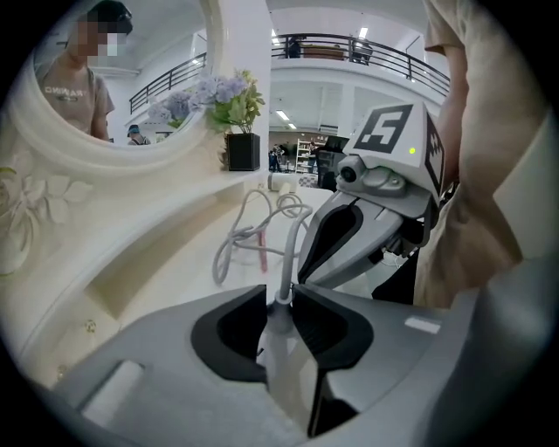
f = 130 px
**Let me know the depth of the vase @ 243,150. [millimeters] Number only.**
388

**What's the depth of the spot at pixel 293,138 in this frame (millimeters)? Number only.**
4128

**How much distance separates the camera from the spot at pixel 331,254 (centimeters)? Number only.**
11.1

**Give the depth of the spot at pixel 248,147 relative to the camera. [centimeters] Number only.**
38.5

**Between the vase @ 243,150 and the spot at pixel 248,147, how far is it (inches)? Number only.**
0.8

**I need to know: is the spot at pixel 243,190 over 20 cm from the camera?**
Yes.

